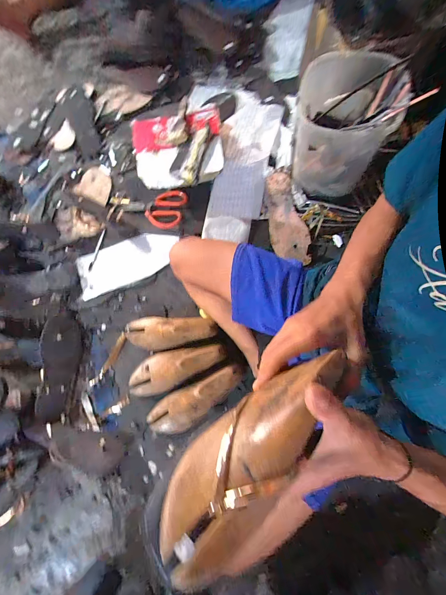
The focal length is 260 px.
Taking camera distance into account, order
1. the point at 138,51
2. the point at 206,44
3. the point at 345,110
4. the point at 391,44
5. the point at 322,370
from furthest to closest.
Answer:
the point at 138,51
the point at 206,44
the point at 345,110
the point at 391,44
the point at 322,370

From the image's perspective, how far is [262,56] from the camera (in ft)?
2.87

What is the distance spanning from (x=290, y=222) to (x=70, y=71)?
0.97m

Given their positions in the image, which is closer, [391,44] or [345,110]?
[391,44]

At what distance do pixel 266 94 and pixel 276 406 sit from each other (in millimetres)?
920

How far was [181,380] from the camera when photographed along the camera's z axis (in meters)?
0.61

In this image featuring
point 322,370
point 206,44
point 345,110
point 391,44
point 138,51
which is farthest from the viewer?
point 138,51

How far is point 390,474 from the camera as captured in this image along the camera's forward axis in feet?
0.79

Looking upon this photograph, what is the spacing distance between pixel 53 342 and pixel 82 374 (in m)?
0.11

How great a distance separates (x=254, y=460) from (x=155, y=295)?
1.776 feet

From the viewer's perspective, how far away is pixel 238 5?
938mm

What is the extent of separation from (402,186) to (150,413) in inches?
25.26

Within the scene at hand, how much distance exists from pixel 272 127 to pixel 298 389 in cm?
78.9

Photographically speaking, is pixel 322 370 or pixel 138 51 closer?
pixel 322 370

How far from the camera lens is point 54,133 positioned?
853 mm

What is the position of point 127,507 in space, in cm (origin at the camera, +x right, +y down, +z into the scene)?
(-21.2, 46.6, 58.6)

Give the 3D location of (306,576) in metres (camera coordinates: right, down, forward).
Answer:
(0.159, 0.532, 0.503)

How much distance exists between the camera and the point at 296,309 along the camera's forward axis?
495mm

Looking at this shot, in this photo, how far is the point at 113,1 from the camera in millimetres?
1005

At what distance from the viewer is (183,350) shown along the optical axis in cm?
61.1

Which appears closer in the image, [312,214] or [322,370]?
[322,370]

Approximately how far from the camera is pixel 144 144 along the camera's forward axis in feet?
2.25

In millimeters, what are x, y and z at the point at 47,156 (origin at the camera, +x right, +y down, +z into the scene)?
(-555, -444, 833)
